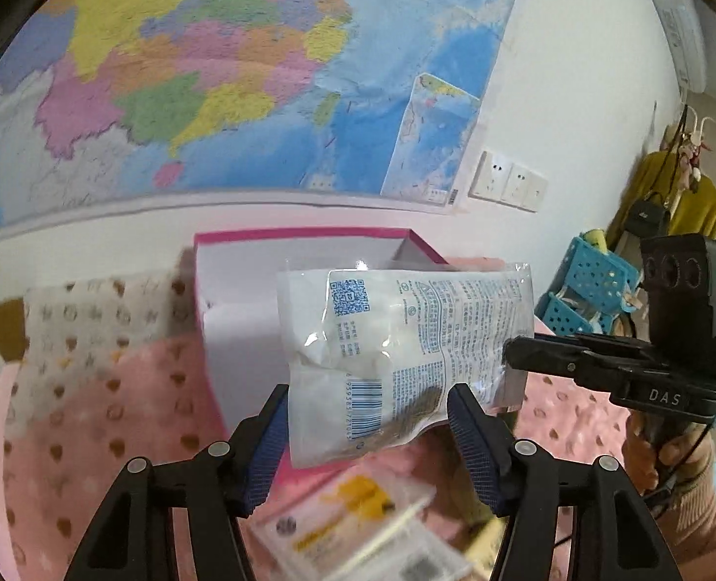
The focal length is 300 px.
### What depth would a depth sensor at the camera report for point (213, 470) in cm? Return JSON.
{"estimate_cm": 6}

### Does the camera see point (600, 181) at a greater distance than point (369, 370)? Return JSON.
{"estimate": true}

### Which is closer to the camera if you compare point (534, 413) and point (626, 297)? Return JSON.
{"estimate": "point (534, 413)"}

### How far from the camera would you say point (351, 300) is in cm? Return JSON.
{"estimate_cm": 11}

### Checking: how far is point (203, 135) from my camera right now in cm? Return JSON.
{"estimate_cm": 26}

